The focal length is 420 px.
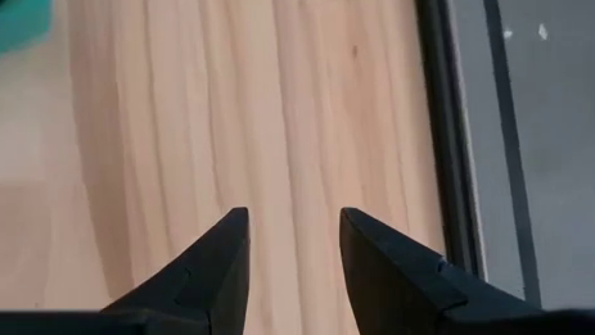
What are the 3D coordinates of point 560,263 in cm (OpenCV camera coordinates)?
(95.1, 34.8, 160.1)

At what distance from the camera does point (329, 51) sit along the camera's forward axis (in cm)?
32.8

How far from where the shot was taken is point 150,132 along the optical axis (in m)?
0.27

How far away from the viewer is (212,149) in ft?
0.95

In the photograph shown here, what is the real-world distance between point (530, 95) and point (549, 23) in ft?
1.01

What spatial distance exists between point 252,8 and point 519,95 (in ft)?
4.97

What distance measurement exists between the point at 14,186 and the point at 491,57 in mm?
1591

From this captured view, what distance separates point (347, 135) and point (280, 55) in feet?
0.27

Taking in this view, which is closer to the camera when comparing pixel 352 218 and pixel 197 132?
pixel 352 218

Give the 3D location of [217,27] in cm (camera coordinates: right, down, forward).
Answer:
(-5.8, -10.2, 29.3)

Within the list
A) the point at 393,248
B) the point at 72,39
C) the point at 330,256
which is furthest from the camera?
the point at 330,256

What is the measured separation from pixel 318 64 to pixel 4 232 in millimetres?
243

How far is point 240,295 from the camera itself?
8.7 cm

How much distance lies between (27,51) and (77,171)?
0.269 feet

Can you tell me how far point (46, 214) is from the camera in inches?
9.67

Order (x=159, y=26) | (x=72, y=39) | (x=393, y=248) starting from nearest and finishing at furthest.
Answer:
(x=393, y=248) → (x=72, y=39) → (x=159, y=26)

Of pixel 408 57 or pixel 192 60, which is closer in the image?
pixel 192 60

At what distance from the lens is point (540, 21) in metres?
1.62

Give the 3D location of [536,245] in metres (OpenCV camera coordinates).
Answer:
(0.846, 0.277, 1.561)

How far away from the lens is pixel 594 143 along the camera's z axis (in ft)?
5.57

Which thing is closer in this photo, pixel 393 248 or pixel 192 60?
pixel 393 248

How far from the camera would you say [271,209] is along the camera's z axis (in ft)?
1.00

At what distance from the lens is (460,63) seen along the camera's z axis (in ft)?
1.19
